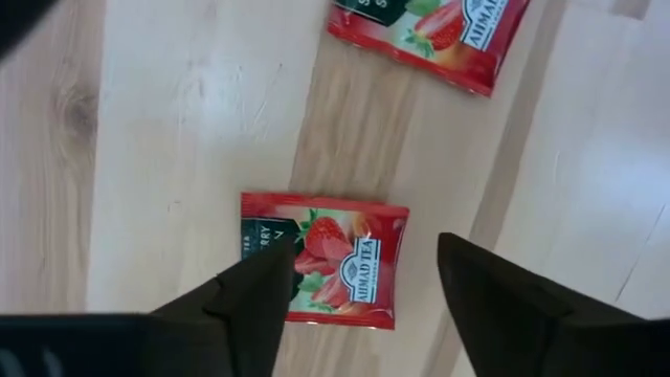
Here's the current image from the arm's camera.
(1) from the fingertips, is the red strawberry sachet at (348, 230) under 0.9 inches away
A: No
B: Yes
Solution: A
